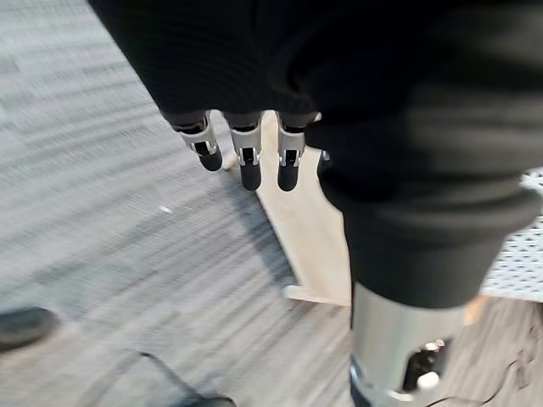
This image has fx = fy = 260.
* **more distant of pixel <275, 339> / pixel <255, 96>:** Pixel <275, 339>.
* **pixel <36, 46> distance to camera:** 20.4 inches.
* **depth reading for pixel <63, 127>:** 20.8 inches.
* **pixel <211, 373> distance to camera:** 24.4 inches.
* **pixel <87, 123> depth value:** 21.7 inches.
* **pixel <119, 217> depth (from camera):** 21.9 inches.
